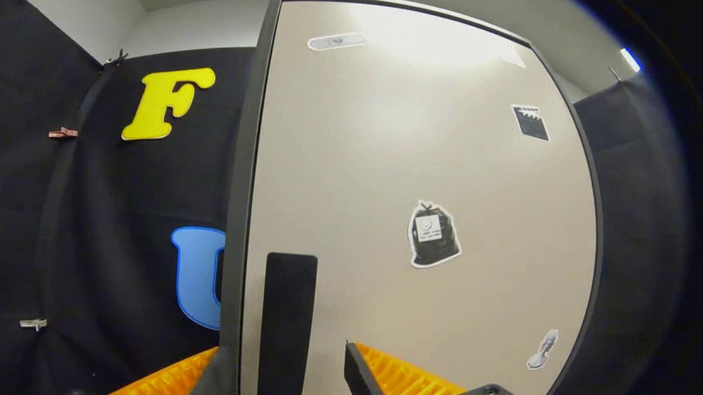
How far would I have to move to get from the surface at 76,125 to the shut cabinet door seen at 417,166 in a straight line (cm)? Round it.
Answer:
They're about 97 centimetres apart.
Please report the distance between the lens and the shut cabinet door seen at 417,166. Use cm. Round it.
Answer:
Looks like 20 centimetres.
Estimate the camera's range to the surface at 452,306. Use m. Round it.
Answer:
The depth is 0.18 metres.
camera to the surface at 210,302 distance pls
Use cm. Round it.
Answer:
The surface at 210,302 sits about 49 centimetres away.
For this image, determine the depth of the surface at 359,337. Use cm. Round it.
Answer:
That's 16 centimetres.
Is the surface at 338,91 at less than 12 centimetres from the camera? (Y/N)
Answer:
N
